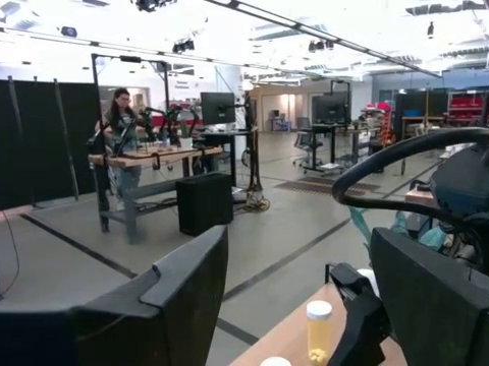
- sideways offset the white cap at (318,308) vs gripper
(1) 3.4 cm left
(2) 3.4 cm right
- (2) 3.4 cm right
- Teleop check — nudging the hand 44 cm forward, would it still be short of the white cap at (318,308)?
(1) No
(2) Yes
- (1) No
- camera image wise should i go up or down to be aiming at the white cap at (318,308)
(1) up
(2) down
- (2) down
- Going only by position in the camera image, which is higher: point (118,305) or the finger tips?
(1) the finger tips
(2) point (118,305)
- (1) the finger tips
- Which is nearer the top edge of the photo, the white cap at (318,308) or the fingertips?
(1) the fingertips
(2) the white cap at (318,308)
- (1) the fingertips
